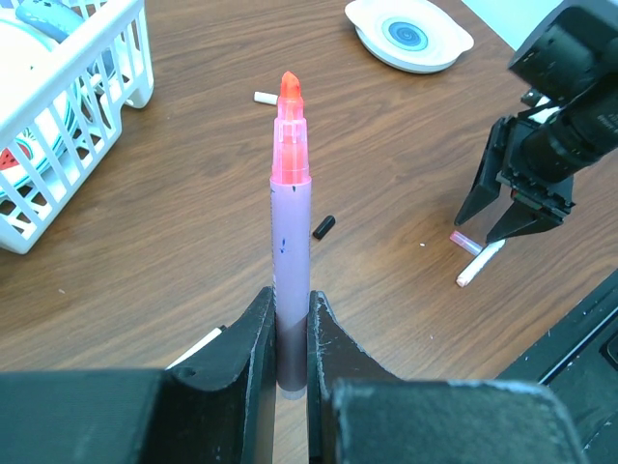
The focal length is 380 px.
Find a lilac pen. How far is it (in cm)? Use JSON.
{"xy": [291, 179], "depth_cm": 9.5}
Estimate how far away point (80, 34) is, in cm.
29.6
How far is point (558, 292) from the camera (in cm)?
46.3
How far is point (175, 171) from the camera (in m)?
0.43
